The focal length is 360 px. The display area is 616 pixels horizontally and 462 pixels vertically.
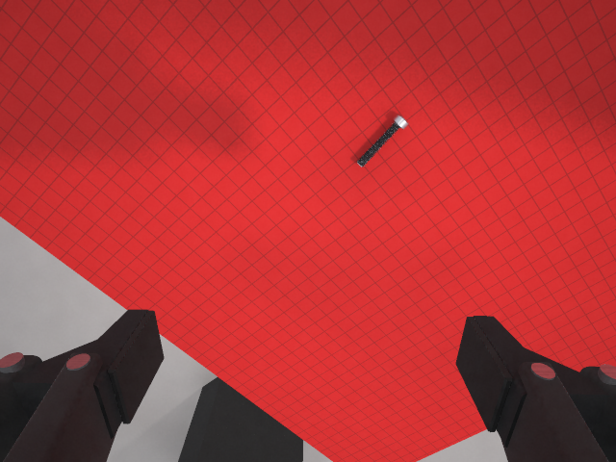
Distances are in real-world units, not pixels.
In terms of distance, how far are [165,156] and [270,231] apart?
0.083m

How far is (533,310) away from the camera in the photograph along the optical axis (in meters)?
0.273

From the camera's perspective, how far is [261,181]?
0.230m

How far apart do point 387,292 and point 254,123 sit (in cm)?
15.3

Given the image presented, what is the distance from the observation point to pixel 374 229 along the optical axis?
0.244 m

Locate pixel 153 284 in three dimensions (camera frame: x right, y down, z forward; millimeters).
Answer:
(-116, 40, 266)

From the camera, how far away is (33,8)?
188 mm

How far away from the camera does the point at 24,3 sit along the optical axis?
7.37 inches

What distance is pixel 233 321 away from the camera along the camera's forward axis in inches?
11.09

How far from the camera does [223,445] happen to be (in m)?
1.285

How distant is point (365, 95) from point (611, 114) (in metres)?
0.145

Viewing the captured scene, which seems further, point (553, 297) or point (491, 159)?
point (553, 297)

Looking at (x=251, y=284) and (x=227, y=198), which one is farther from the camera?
(x=251, y=284)

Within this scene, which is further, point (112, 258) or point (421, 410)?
point (421, 410)

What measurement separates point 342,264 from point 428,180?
3.24 inches

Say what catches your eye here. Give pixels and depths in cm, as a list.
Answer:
- bolt (382, 140): 21.1 cm

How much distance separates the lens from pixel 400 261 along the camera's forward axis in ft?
0.837

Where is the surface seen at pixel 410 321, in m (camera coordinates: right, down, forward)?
(0.081, 0.072, 0.280)
